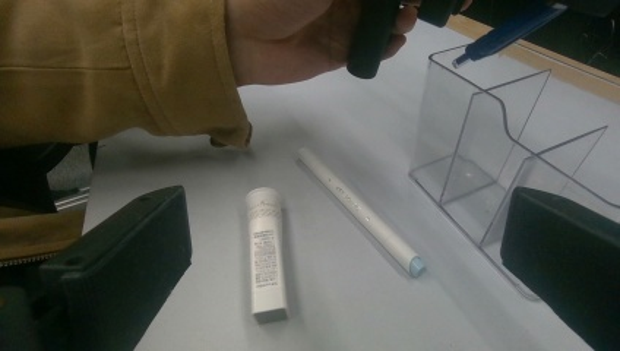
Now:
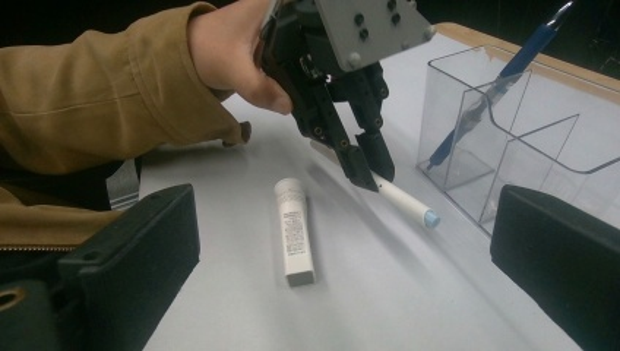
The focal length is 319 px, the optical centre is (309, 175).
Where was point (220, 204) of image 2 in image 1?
hidden
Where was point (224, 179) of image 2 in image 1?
[190, 183]
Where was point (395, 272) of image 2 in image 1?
[383, 305]
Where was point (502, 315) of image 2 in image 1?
out of view
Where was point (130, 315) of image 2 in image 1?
on the gripper
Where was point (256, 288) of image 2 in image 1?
[219, 324]
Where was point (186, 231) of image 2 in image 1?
on the gripper
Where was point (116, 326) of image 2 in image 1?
on the gripper
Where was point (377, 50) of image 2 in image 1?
moved
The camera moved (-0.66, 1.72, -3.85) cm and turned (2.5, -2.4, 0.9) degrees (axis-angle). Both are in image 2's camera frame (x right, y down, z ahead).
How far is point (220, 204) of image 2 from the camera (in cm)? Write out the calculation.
Same point in image 1: hidden, so can't triangulate
Estimated depth ≈ 29.4 cm
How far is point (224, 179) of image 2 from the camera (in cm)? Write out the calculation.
Same point in image 1: (190, 183)
Lens distortion: small
With the camera's turn undone = (190, 183) rotated by (-2.5, 2.4, -0.9) degrees = (205, 198)
Parallax in x = 205 − 224 = -19 px
Pixels from centre = 205 − 309 = -104 px
Depth = (focal length × move right − pixels from centre × move ahead) ÷ parallax = (319 × (-0.66) − (-104) × (-3.85)) ÷ (-19) = (-210.54 − 400.4) ÷ (-19) = -610.94 ÷ (-19) = 32.2 cm
